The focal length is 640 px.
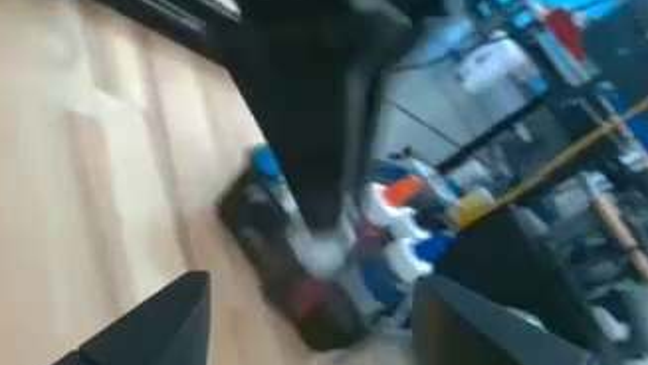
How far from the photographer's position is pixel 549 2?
149.19 inches

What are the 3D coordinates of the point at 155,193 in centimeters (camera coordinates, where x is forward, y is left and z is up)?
(40.9, 11.0, -0.7)

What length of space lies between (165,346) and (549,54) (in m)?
3.427

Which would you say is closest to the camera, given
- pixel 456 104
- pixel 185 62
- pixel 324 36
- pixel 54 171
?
pixel 324 36

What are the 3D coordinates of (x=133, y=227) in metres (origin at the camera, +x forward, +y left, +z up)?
(0.375, 0.114, -0.027)

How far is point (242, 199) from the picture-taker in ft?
1.418

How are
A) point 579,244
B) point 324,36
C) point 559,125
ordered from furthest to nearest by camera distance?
point 559,125 > point 579,244 > point 324,36

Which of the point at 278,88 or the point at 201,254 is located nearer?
the point at 278,88

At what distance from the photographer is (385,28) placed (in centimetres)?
19.1

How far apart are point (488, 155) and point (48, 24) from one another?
135.08 inches

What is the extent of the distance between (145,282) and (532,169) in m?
3.346

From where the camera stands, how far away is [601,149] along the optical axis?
2.991m

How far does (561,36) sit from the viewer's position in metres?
3.257

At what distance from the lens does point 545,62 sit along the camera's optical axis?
3.271 meters

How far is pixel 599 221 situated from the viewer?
2.802 meters

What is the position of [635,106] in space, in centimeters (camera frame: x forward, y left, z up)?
(288.6, -132.7, 32.8)

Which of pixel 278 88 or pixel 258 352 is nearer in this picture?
pixel 278 88

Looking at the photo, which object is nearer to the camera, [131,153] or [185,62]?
[131,153]

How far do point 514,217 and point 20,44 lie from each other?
2271mm

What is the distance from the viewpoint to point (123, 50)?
47.6 cm

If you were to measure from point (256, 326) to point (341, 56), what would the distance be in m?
0.261

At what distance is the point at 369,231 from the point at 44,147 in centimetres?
21.4

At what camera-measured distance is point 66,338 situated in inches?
11.56
